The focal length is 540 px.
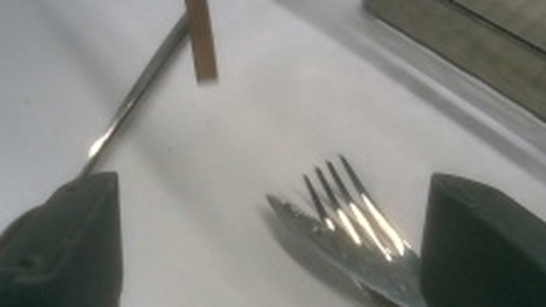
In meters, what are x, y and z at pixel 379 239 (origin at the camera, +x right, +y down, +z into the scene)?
(0.039, 0.032, 0.203)

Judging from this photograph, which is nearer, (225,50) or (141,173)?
(141,173)

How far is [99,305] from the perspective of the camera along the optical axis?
81 millimetres

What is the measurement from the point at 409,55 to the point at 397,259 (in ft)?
0.337

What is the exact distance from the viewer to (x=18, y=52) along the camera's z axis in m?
0.274

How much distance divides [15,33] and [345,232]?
0.208 metres

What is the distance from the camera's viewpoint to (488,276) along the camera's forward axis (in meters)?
0.084

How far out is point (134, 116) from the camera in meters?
0.245

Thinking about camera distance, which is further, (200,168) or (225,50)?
(225,50)

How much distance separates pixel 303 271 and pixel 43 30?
19.4 centimetres

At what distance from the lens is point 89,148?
236mm

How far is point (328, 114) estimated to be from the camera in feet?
0.781

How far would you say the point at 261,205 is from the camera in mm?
215

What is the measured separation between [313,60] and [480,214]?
17.9 centimetres

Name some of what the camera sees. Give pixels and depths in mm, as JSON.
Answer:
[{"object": "fork", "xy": [367, 234], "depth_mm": 204}]

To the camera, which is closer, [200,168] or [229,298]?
[229,298]

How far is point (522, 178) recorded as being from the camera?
215mm

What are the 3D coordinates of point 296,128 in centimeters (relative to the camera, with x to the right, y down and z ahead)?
(1.0, -1.0, 23.5)
